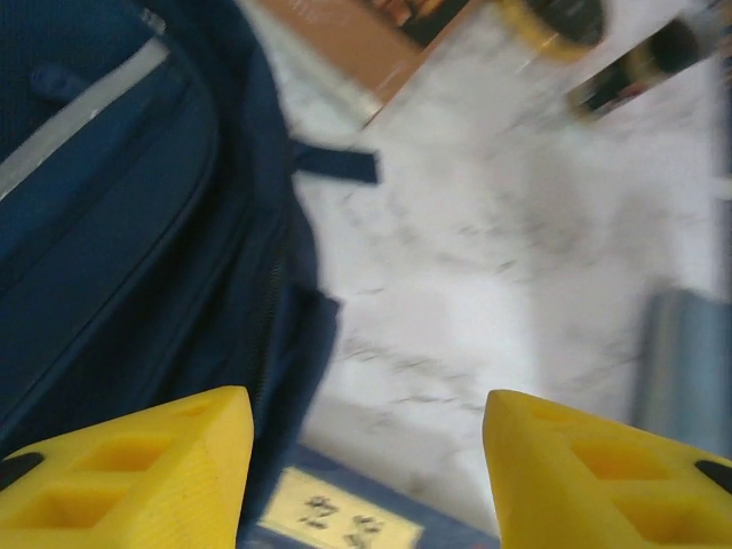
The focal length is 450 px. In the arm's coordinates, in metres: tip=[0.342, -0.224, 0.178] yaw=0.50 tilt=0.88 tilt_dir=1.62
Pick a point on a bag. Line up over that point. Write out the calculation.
Bag: pixel (95, 240)
Going straight down, the gripper lands at: (263, 400)
Gap right in the picture ≈ -0.064 m
Gap up in the picture ≈ 0.056 m
Picture right, in the arm's axes = (cos(yaw), sin(yaw)) = (cos(0.50), sin(0.50)) = (0.878, 0.479)
Picture up, in the arm's axes = (-sin(yaw), cos(yaw)) = (-0.479, 0.878)
Move = gap right · picture right + gap up · picture up = -0.064 · (0.878, 0.479) + 0.056 · (-0.479, 0.878) = (-0.083, 0.019) m
Goal = tip + move = (0.342, -0.224) + (-0.083, 0.019) = (0.259, -0.205) m
Length of the move = √((-0.083)² + 0.019²) = 0.085 m
Already lined up (within 0.02 m)? 0.085 ≥ 0.02, so no
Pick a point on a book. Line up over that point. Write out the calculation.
Book: pixel (326, 506)
Going straight down, the gripper lands at: (263, 400)
Gap right in the picture ≈ 0.056 m
Gap up in the picture ≈ -0.057 m
Picture right, in the arm's axes = (cos(yaw), sin(yaw)) = (cos(0.50), sin(0.50)) = (0.878, 0.479)
Picture up, in the arm's axes = (-sin(yaw), cos(yaw)) = (-0.479, 0.878)
Move = gap right · picture right + gap up · picture up = 0.056 · (0.878, 0.479) + (-0.057) · (-0.479, 0.878) = (0.076, -0.023) m
Goal = tip + move = (0.342, -0.224) + (0.076, -0.023) = (0.418, -0.247) m
Length of the move = √(0.076² + (-0.023)²) = 0.079 m
Already lined up (within 0.02 m)? 0.079 ≥ 0.02, so no
